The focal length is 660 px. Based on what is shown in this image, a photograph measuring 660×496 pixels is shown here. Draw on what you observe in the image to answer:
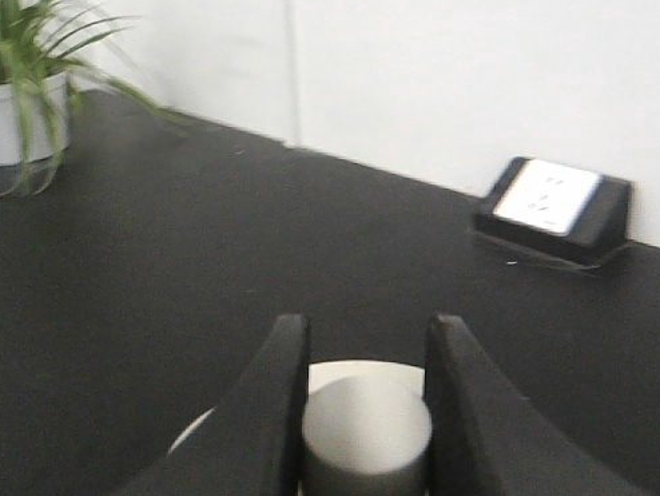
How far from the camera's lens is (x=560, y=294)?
2.101ft

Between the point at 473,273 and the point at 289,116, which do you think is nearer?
the point at 473,273

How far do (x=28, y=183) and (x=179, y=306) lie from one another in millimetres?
467

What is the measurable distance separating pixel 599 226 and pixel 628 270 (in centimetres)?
6.1

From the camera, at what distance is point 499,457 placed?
3.06 inches

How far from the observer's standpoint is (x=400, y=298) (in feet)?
2.139

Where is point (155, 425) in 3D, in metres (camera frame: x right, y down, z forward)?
(-0.127, 0.130, 0.510)

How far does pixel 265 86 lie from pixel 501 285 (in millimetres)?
601

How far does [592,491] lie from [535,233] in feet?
2.161

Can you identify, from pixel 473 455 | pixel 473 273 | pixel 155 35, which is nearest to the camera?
pixel 473 455

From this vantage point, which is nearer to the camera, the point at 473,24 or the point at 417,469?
the point at 417,469

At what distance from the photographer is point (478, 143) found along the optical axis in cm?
82.7

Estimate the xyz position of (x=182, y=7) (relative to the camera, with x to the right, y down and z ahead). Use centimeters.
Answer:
(-26.4, -43.3, 118.5)

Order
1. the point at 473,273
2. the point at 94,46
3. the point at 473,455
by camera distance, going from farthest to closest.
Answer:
1. the point at 94,46
2. the point at 473,273
3. the point at 473,455

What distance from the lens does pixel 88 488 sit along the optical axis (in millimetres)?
460

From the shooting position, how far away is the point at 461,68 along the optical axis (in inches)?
31.57

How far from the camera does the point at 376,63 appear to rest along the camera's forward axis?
2.961ft

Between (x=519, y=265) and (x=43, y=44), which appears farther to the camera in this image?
(x=43, y=44)

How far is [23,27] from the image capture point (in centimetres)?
101.8

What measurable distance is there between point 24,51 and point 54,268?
452 millimetres

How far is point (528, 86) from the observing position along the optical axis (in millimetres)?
742

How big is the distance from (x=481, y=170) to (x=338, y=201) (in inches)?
7.56

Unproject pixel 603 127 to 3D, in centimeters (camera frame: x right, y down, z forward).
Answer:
(29.5, -13.0, 69.4)
